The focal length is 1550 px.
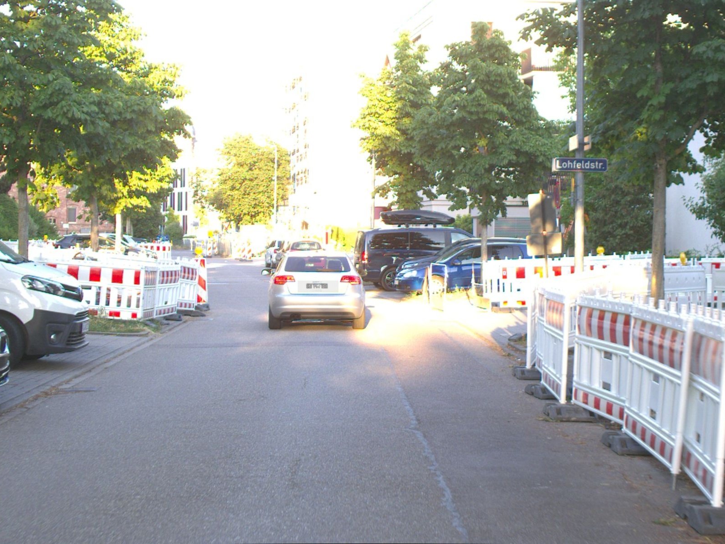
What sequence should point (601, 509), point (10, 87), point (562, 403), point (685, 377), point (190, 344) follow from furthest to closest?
point (10, 87), point (190, 344), point (562, 403), point (685, 377), point (601, 509)

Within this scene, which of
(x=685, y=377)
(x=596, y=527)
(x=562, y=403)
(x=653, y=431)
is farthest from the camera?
(x=562, y=403)

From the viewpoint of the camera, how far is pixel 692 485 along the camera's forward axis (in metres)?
10.3

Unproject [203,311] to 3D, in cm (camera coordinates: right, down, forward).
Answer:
(-341, 83, 3331)

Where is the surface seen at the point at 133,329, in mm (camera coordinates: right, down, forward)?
(-3812, 946, 25844)

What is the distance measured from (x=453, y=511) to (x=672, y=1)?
48.3 feet

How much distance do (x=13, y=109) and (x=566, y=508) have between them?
64.5 feet

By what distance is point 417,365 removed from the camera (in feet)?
64.3

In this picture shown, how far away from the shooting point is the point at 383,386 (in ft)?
54.0

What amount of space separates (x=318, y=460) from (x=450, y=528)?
2.61 meters

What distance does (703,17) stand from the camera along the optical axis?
73.0ft

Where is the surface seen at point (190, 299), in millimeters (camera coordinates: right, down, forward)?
(-3486, 552, 31421)

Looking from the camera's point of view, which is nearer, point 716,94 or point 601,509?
point 601,509

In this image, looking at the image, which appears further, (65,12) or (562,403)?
(65,12)

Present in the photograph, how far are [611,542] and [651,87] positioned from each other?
16184mm

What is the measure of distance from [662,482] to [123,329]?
54.5ft

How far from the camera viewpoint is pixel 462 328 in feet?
93.9

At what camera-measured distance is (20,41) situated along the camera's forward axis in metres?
25.1

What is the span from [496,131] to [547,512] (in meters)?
31.7

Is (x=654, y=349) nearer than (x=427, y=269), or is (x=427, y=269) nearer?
(x=654, y=349)

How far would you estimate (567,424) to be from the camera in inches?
529

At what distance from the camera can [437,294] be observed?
40.8 m

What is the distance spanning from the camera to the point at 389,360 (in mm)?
20242
